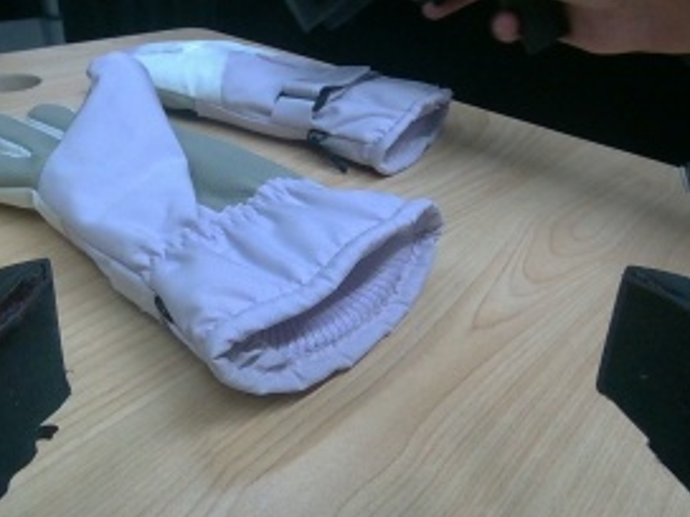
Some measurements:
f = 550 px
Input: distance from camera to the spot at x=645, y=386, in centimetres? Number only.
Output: 9
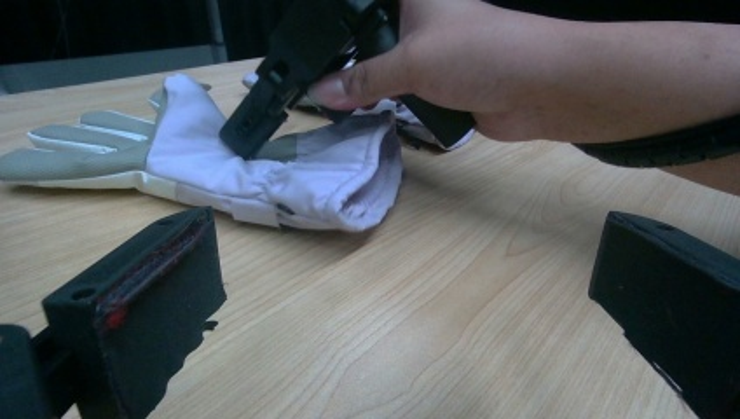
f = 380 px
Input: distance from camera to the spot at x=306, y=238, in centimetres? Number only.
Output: 21
